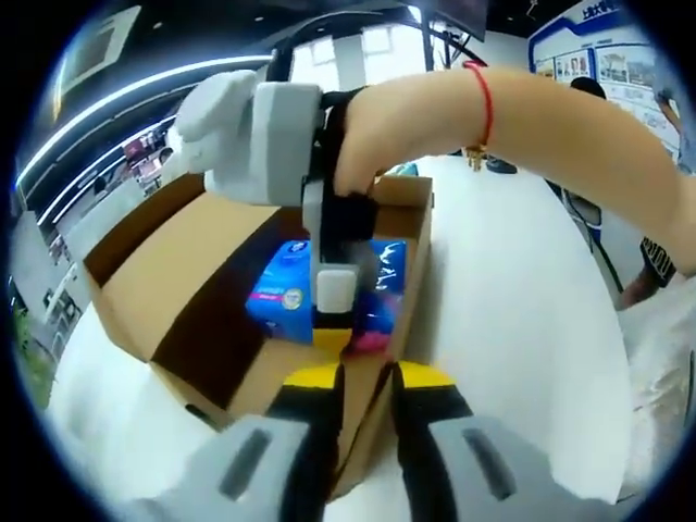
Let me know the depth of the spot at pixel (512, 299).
21.3 centimeters

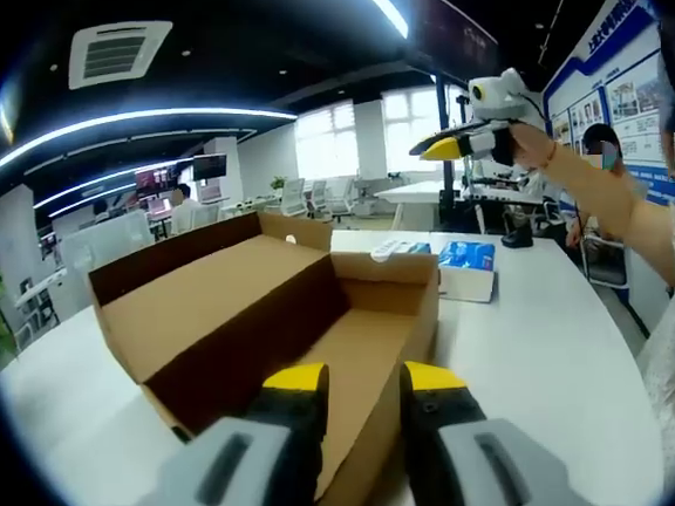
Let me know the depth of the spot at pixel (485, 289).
31.0 centimeters

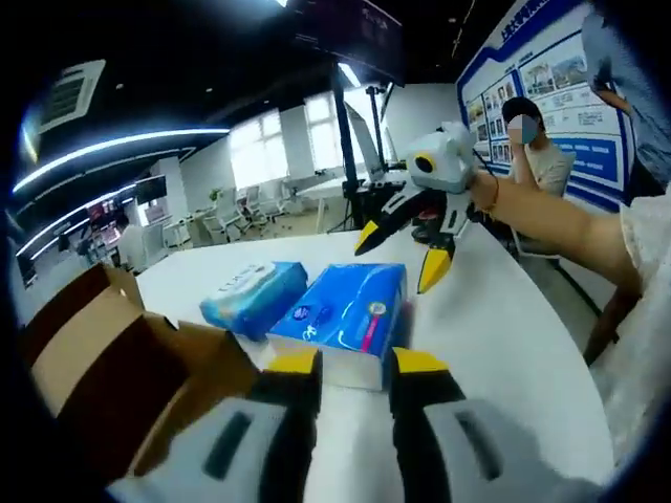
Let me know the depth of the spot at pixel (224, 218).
277.8 centimeters

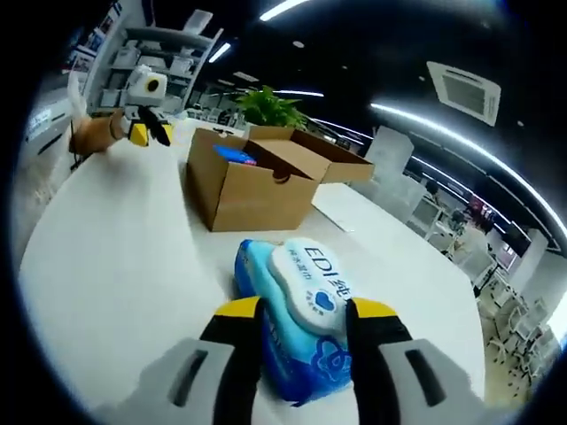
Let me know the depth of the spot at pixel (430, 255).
57.2 centimeters

